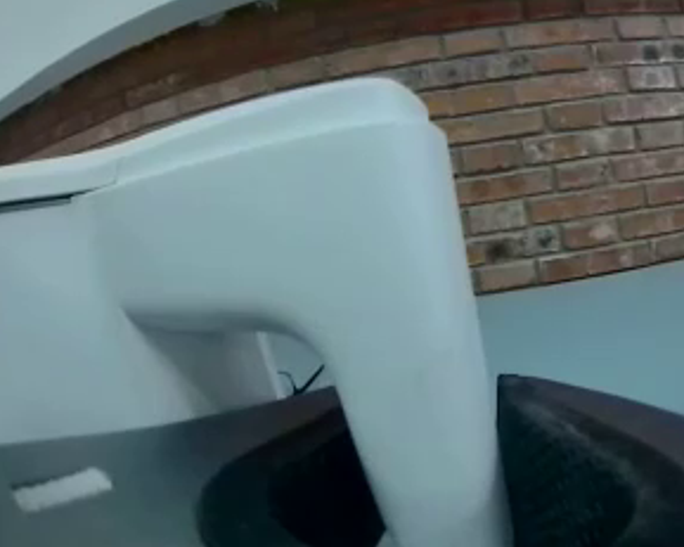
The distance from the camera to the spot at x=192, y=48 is seventy-four centimetres.
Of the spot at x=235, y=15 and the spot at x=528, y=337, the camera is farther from the spot at x=235, y=15.
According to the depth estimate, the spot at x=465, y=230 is sixty-three centimetres from the camera.
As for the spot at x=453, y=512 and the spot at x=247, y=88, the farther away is the spot at x=247, y=88.
